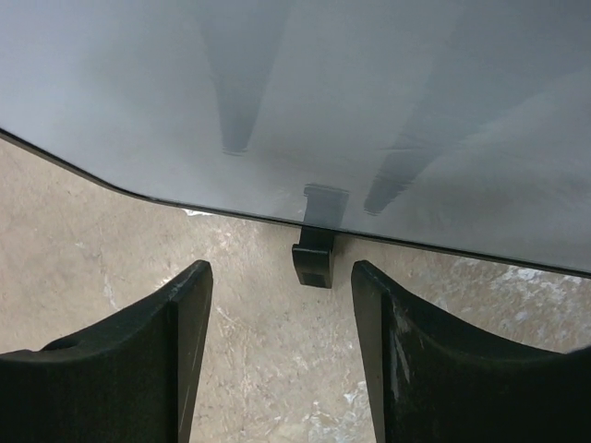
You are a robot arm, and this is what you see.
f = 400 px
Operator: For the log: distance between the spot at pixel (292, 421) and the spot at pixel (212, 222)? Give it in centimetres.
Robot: 10.5
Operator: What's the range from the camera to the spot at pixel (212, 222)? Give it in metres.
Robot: 0.182
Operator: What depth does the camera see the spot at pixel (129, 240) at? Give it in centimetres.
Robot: 19.5
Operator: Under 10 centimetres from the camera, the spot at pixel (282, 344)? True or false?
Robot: False.
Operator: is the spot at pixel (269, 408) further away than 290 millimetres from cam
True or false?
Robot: False.
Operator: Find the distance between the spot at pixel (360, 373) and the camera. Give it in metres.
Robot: 0.180
